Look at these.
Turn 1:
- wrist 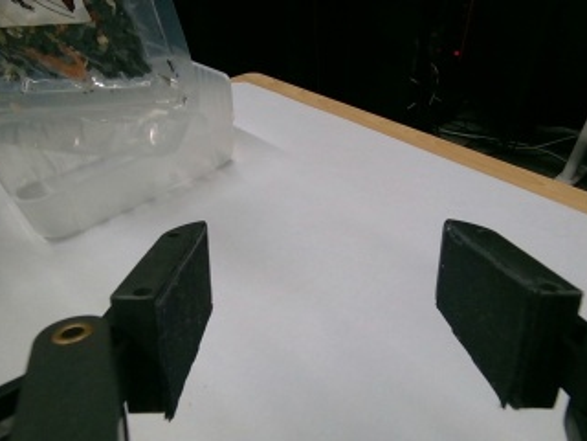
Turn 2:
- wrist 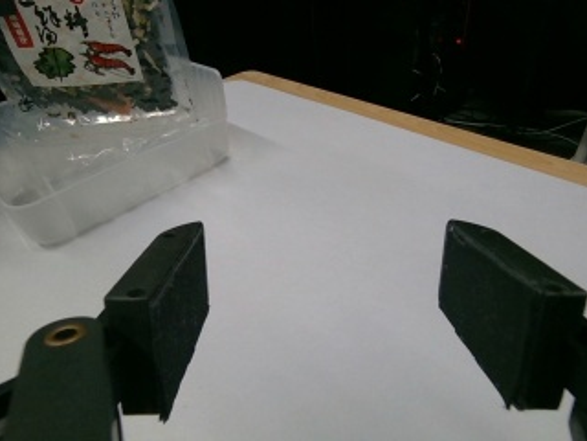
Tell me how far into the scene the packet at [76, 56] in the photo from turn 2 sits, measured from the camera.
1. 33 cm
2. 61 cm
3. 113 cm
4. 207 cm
1
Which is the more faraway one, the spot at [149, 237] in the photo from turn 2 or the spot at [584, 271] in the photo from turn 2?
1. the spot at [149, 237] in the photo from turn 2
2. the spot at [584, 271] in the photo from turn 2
1
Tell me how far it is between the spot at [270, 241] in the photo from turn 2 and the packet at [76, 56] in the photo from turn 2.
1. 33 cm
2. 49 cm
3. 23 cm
3
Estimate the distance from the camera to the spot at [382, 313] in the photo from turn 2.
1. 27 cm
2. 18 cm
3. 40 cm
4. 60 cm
1
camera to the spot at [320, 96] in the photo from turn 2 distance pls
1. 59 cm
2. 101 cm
1
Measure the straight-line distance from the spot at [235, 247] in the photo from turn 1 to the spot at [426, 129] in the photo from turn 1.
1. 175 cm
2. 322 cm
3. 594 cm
1
